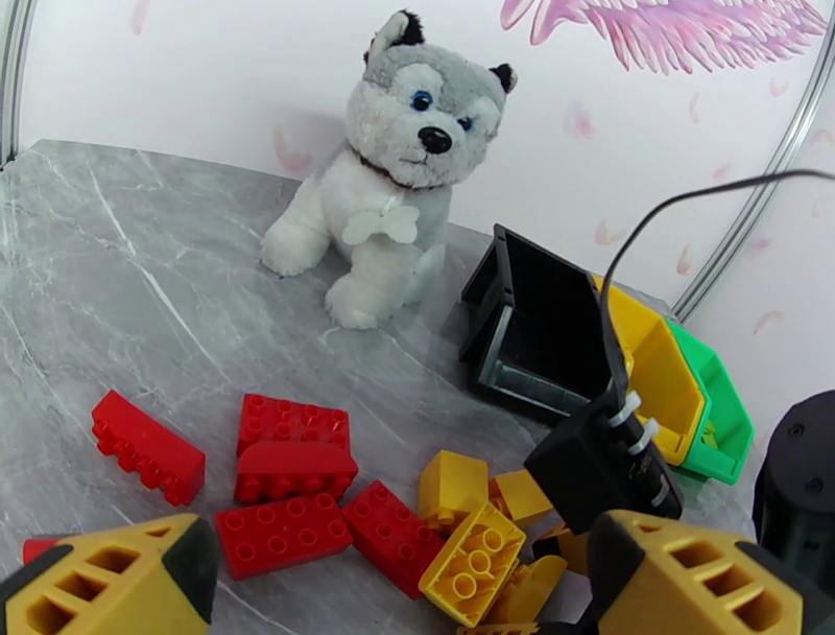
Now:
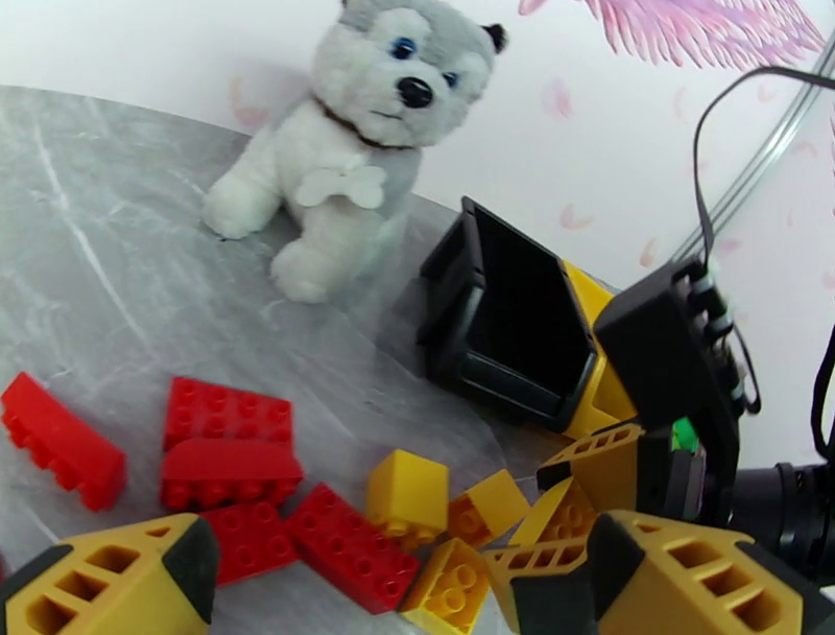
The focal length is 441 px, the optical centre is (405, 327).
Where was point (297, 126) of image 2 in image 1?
[338, 175]
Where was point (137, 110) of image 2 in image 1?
[188, 161]
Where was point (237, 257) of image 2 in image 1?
[294, 292]
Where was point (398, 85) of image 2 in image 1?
[419, 134]
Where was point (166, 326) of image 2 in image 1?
[235, 353]
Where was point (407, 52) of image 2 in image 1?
[425, 104]
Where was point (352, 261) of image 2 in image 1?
[396, 290]
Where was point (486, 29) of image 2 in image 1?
[494, 71]
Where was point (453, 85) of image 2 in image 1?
[469, 128]
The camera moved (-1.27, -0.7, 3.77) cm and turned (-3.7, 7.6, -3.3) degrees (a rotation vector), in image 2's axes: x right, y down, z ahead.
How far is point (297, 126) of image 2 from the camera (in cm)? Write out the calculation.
Same point in image 1: (338, 175)
Lens distortion: too large to triangulate
Depth by eye ≈ 25.7 cm
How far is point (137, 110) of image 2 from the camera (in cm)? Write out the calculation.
Same point in image 1: (188, 161)
Lens distortion: too large to triangulate
Depth by eye ≈ 34.6 cm
